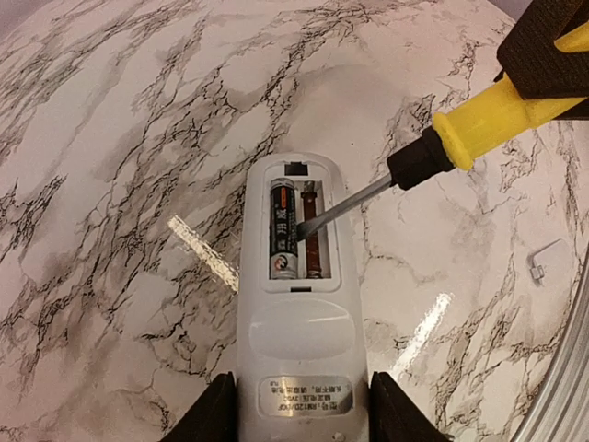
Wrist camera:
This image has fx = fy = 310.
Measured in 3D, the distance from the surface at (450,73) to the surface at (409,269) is 20.0 cm.
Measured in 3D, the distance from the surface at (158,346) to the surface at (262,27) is 27.2 cm.
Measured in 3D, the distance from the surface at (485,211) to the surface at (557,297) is 10.2 cm.
